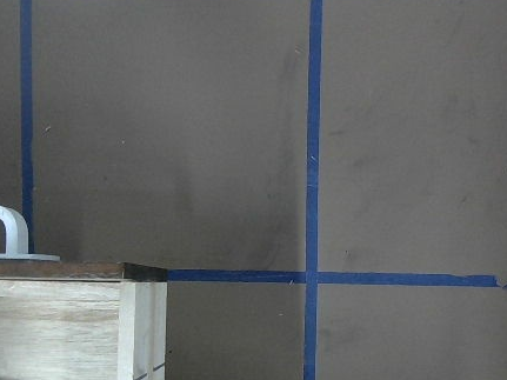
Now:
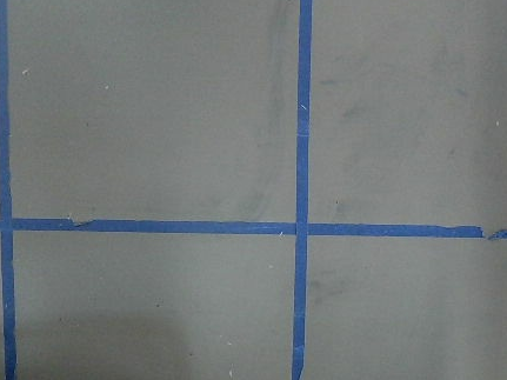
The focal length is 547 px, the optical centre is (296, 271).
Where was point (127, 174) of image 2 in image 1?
[142, 225]
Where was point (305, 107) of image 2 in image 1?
[314, 158]
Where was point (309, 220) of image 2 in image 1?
[319, 269]
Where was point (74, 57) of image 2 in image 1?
[93, 113]
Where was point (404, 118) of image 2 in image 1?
[414, 167]
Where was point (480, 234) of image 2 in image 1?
[494, 283]
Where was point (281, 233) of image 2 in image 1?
[291, 282]
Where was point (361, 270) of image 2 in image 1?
[372, 318]
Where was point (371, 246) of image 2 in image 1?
[381, 295]
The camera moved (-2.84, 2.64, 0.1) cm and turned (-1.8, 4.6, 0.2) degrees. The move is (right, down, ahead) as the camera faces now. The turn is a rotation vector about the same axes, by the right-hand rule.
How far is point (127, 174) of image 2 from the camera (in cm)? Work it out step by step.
In image 1: (142, 225)
Lens distortion: small
With the camera's turn undone = (142, 225) rotated by (1.8, -4.6, -0.2) degrees = (93, 207)
Shift in x = 93 - 127 = -34 px
Pixels from centre = 93 - 296 = -203 px
Depth = (focal length * move right - pixels from centre * move ahead) / shift = (547 * (-2.84) - (-203) * 0.1) / (-34) = (-1553.48 - (-20.3)) / (-34) = -1533.18 / (-34) = 45.1 cm
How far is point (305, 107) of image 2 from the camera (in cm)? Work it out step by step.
In image 1: (314, 158)
Lens distortion: small
With the camera's turn undone = (314, 158) rotated by (1.8, -4.6, -0.2) degrees = (270, 140)
Shift in x = 270 - 305 = -35 px
Pixels from centre = 270 - 296 = -26 px
Depth = (focal length * move right - pixels from centre * move ahead) / shift = (547 * (-2.84) - (-26) * 0.1) / (-35) = (-1553.48 - (-2.6)) / (-35) = -1550.88 / (-35) = 44.3 cm
